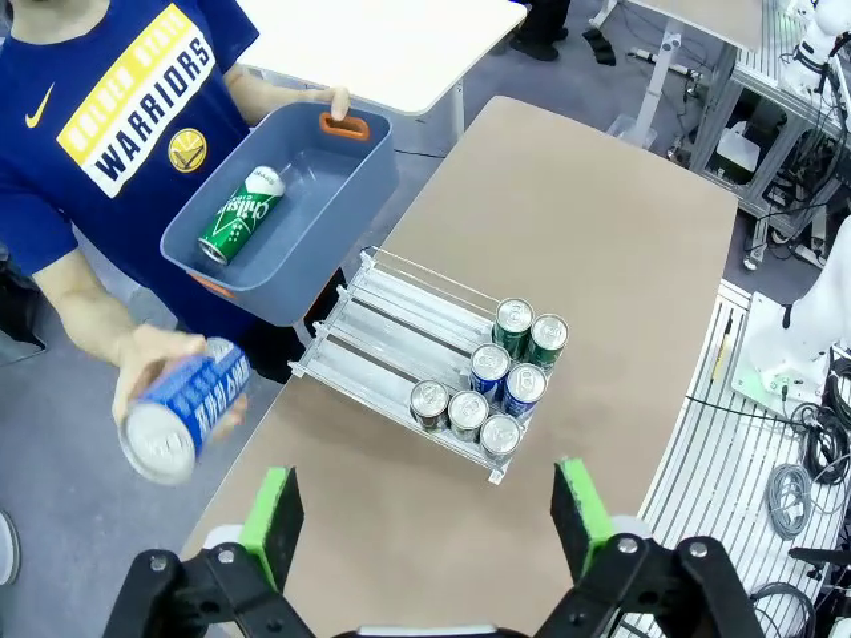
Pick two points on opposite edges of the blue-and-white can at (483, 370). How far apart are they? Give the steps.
Real span: about 4.6 cm
Edges: (471, 367), (506, 376)
Apparent span = sqrt((506 - 471)^2 + (376 - 367)^2) = 36 px
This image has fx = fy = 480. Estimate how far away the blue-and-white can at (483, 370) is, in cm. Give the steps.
Depth = focal length * real span / apparent span = 480 * 4.6 / 36 = 61.3 cm
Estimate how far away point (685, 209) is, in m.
0.852
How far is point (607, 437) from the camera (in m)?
0.698
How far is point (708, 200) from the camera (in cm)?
85.9
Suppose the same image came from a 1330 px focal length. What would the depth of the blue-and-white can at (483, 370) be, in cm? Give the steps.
Depth = focal length * real span / apparent span = 1330 * 4.6 / 36 = 169.9 cm
